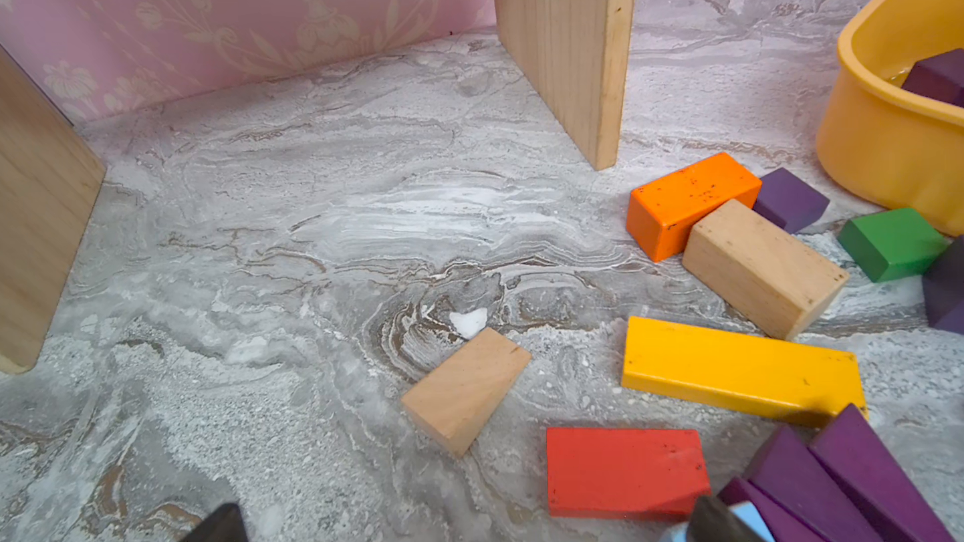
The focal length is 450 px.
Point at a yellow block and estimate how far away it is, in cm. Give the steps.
Pixel: (761, 376)
Edges: (739, 411), (753, 336)
Apparent span = √((753 − 739)² + (411 − 336)²) = 76 px
Real span ≈ 3.1 cm
Distance from the camera = focal length × real span / apparent span = 450 × 3.1 / 76 = 18.4 cm
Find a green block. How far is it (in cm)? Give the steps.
Pixel: (890, 242)
Edges: (887, 211), (900, 277)
Apparent span = √((900 − 887)² + (277 − 211)²) = 67 px
Real span ≈ 3.2 cm
Distance from the camera = focal length × real span / apparent span = 450 × 3.2 / 67 = 21.5 cm
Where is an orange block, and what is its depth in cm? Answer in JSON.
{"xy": [676, 200], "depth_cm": 23.4}
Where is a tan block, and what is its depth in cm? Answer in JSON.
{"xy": [774, 279], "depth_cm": 19.8}
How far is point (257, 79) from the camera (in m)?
0.491
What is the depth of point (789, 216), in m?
0.234
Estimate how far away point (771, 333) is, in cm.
21.0
